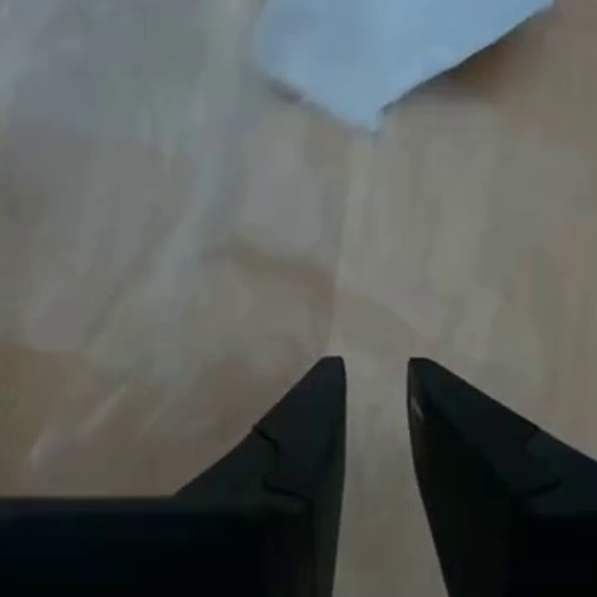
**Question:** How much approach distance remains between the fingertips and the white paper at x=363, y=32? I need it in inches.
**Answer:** Approximately 3.0 inches

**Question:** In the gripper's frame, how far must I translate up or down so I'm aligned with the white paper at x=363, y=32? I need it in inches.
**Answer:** 2.7 inches up

